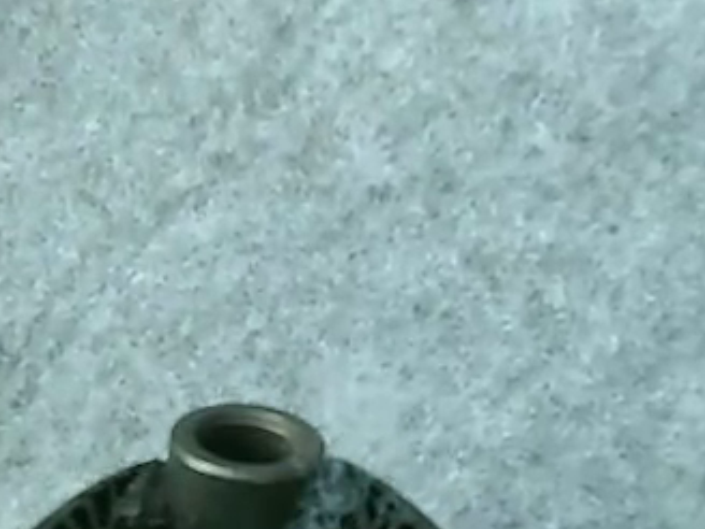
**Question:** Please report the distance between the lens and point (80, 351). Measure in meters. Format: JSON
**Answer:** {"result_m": 0.171}

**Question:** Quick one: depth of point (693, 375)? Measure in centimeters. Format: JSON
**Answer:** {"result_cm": 14.8}

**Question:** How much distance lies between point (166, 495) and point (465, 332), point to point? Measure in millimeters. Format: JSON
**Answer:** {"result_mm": 62}

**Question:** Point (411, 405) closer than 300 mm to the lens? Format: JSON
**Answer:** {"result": true}

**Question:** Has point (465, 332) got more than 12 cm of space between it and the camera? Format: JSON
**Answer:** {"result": true}

